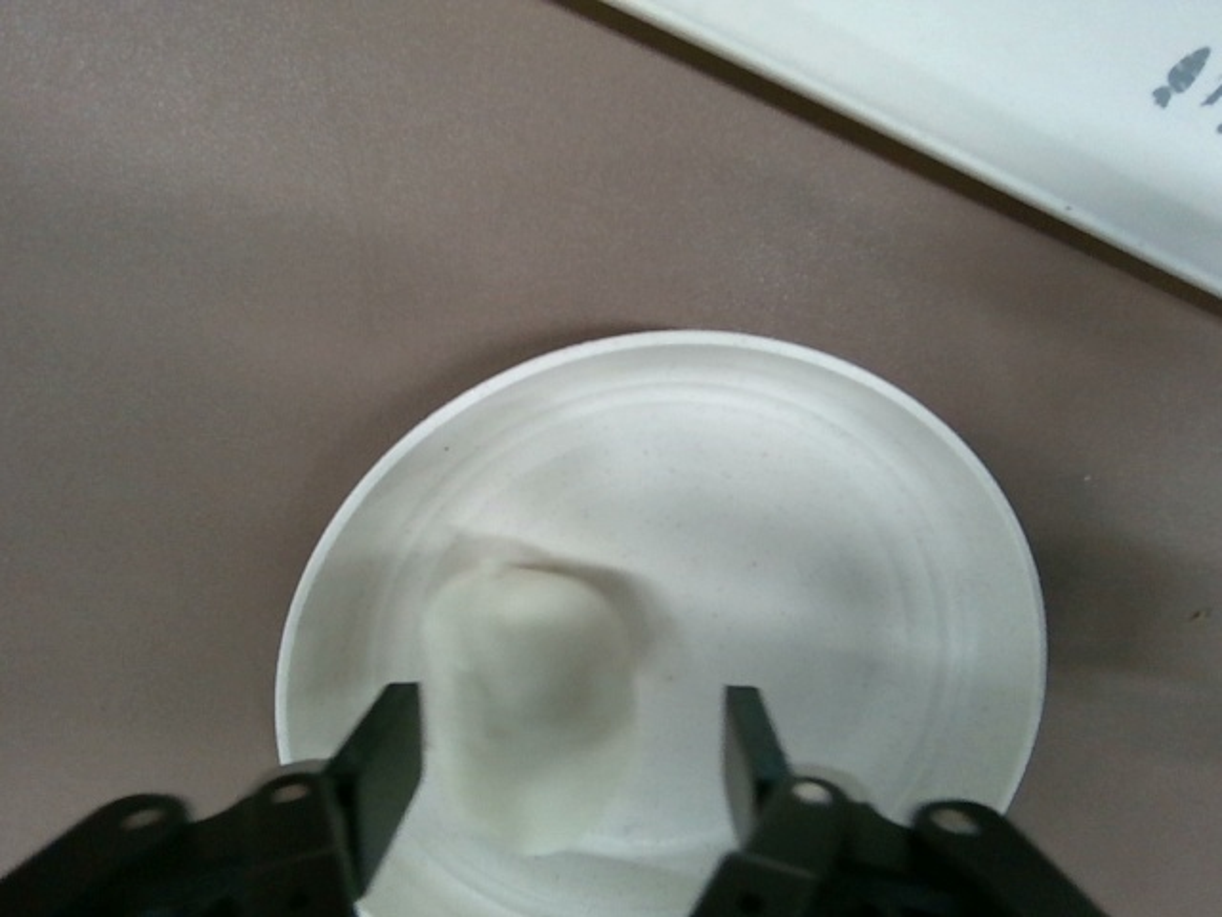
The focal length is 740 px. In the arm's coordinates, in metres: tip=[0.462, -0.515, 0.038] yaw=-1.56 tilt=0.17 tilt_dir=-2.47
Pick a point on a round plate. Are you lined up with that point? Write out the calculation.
Round plate: pixel (804, 539)
Where the gripper would land: (565, 677)
Offset right in the picture ≈ 0.065 m
Offset up in the picture ≈ 0.032 m
Picture right, in the arm's axes = (cos(yaw), sin(yaw)) = (cos(-1.56), sin(-1.56)) = (0.011, -1.000)
Picture up, in the arm's axes = (-sin(yaw), cos(yaw)) = (1.000, 0.011)
Move = offset right × picture right + offset up × picture up = 0.065 × (0.011, -1.000) + 0.032 × (1.000, 0.011) = (0.033, -0.065) m
Goal = tip + move = (0.462, -0.515) + (0.033, -0.065) = (0.495, -0.580) m
Length of the move = √(0.033² + (-0.065)²) = 0.073 m
Lined up (within 0.02 m)? 0.073 ≥ 0.02, so no
